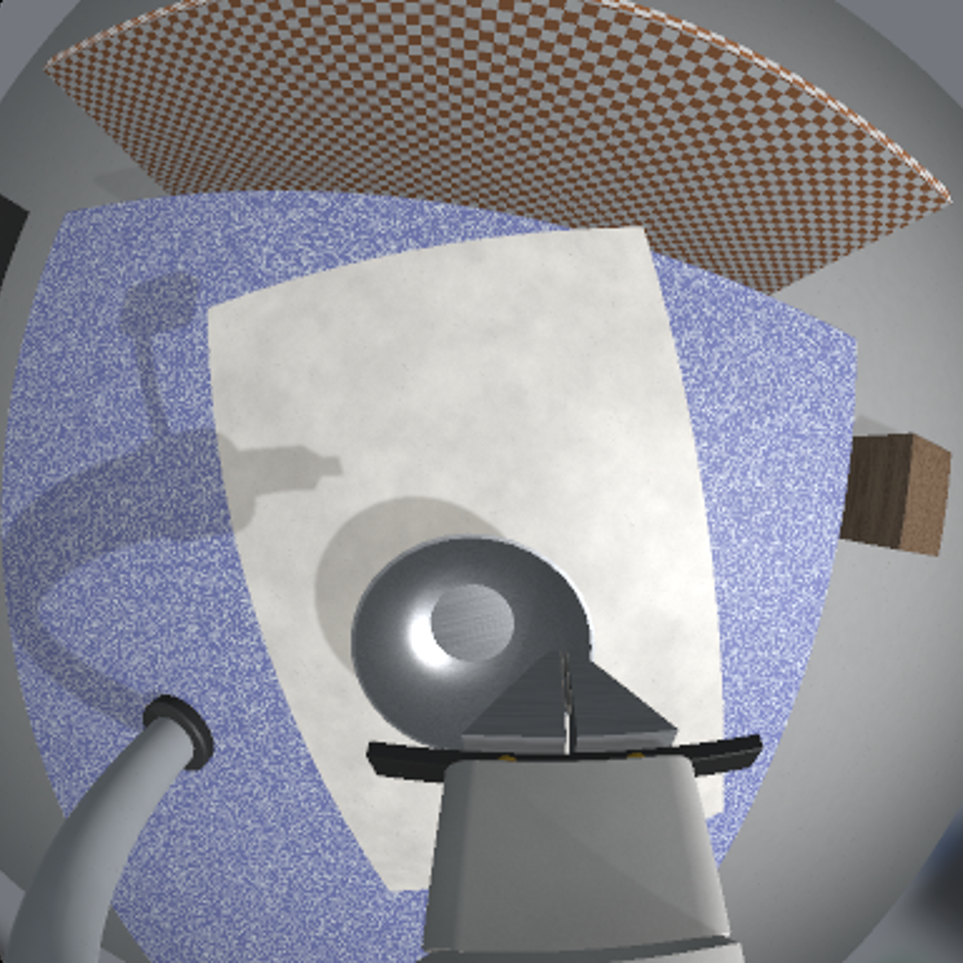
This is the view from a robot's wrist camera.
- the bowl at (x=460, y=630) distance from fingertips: 240 mm
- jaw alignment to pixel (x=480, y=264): 60 mm to the left, 138 mm up
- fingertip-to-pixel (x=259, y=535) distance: 319 mm
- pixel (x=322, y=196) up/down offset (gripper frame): 225 mm up
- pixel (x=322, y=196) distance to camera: 337 mm
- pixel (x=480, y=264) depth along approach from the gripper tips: 301 mm
